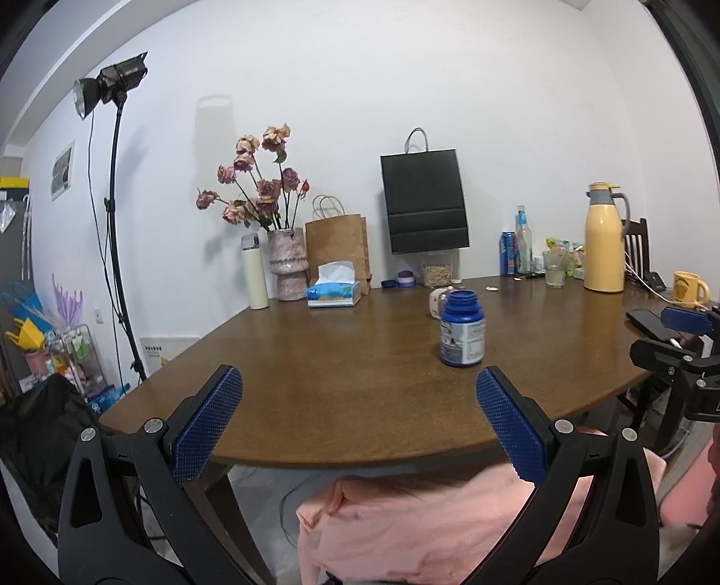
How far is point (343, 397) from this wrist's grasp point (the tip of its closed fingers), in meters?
0.215

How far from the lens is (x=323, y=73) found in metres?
0.853

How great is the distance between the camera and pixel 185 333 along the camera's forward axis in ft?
3.481

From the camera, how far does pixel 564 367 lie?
0.289m

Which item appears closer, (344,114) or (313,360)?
(313,360)

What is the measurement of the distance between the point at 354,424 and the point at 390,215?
69.3 centimetres

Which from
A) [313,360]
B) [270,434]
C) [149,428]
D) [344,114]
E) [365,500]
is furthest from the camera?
[344,114]

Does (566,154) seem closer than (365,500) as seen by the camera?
No

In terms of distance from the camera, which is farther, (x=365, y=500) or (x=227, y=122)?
(x=227, y=122)

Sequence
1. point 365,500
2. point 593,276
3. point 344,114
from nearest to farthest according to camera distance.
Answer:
1. point 365,500
2. point 593,276
3. point 344,114

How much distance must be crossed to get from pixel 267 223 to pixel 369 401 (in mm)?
712

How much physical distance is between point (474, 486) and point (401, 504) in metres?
0.101

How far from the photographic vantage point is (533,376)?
290mm

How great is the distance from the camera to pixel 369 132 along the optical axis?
90.0 centimetres

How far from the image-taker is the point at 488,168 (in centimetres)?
90.7

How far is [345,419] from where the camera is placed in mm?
275

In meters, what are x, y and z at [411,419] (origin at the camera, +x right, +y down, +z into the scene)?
(0.056, 0.139, 0.263)

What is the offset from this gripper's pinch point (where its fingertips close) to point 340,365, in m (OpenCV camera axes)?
(-0.026, 0.086, 0.280)

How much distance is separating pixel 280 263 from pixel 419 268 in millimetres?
484

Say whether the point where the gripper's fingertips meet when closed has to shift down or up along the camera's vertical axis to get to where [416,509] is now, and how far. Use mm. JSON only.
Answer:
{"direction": "down", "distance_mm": 186}

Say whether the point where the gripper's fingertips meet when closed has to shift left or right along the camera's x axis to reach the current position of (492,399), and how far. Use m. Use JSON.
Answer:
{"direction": "right", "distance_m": 0.052}

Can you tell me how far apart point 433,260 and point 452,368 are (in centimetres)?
61.4

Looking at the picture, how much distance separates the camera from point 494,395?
0.090m

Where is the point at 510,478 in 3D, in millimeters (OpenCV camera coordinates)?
(169, 212, 218)

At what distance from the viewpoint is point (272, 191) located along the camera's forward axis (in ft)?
2.483

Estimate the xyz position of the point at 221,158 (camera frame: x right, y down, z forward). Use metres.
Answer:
(-0.546, -0.511, 0.925)

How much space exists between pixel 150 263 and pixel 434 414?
128.7cm
